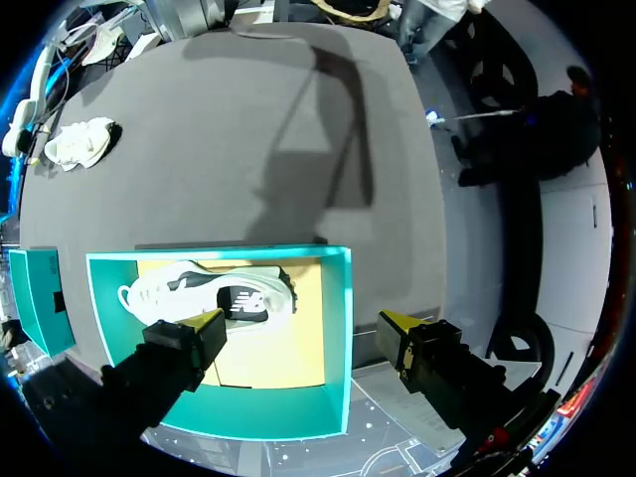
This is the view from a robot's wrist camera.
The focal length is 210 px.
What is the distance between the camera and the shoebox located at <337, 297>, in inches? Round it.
10 inches or so.
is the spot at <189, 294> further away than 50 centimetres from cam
no
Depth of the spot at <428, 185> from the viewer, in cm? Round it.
Estimated at 39 centimetres.
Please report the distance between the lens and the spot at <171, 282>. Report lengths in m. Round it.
Depth: 0.25 metres.
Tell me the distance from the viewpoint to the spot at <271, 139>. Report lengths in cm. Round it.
35 centimetres, roughly.
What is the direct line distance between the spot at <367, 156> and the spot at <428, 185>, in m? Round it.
Estimated: 0.15 metres.
